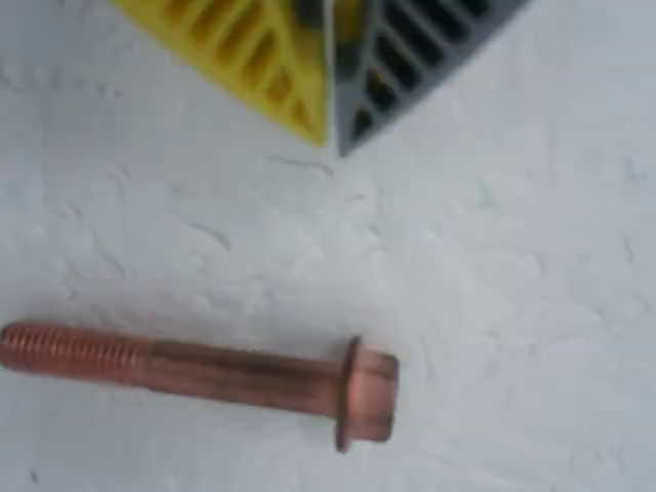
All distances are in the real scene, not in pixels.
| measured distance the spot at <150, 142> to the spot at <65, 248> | 45 mm |
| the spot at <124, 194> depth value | 156 mm |
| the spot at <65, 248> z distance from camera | 155 mm |
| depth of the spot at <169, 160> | 156 mm |
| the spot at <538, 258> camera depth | 153 mm |
